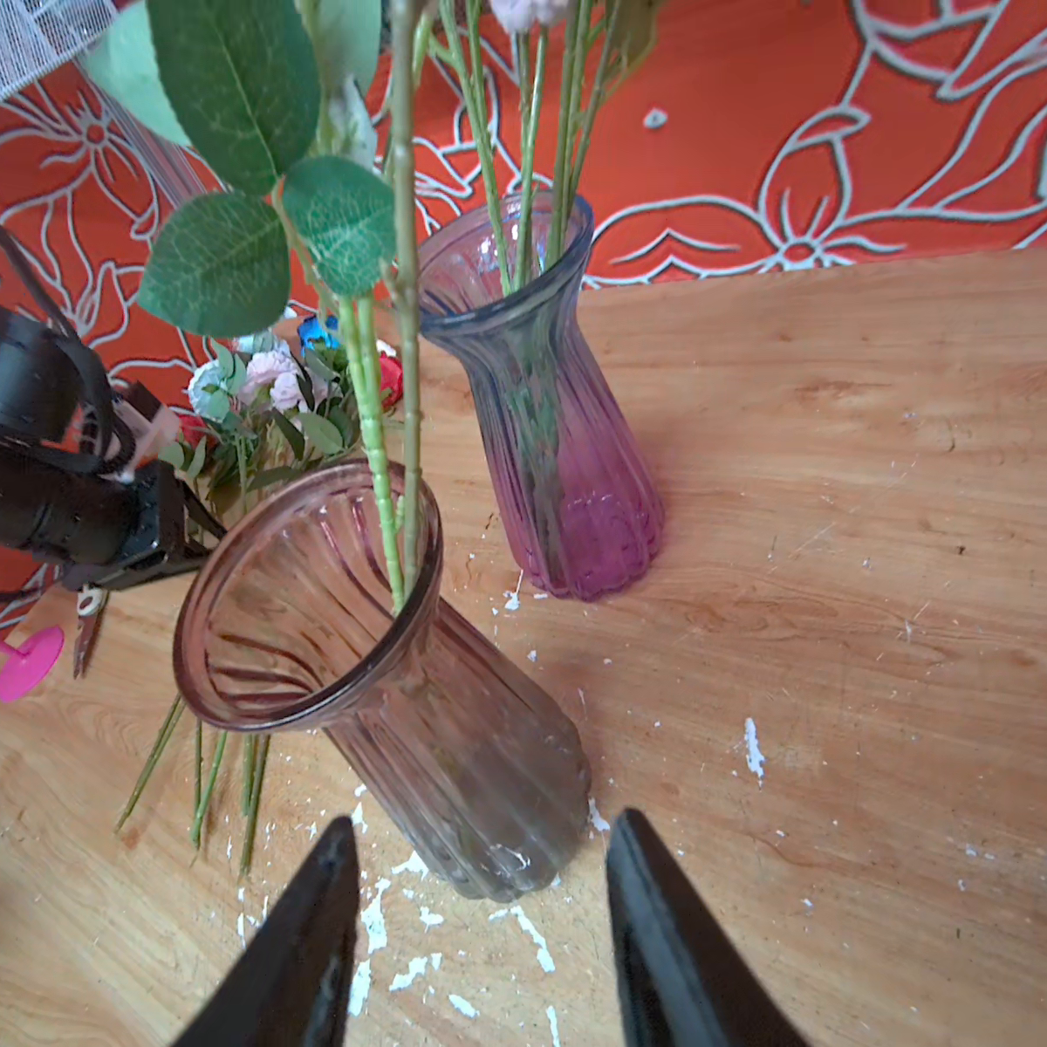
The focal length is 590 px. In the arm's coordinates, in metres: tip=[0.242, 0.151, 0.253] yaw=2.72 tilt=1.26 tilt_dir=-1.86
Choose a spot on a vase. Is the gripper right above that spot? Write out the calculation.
Vase: at (579, 499)
Where the gripper would land: (694, 1022)
Error right in the image ≈ -0.004 m
Error up in the image ≈ 0.220 m
Image right, in the arm's axes = (cos(yaw), sin(yaw)) = (cos(2.72), sin(2.72)) = (-0.912, 0.409)
Image up, in the arm's axes = (-sin(yaw), cos(yaw)) = (-0.409, -0.912)
Move = error right · image right + error up · image up = -0.004 · (-0.912, 0.409) + 0.220 · (-0.409, -0.912) = (-0.086, -0.202) m
Target = tip + move = (0.242, 0.151) + (-0.086, -0.202) = (0.156, -0.051) m
Distance to move = √((-0.086)² + (-0.202)²) = 0.220 m
Lined up (within 0.02 m)? 0.220 ≥ 0.02, so no
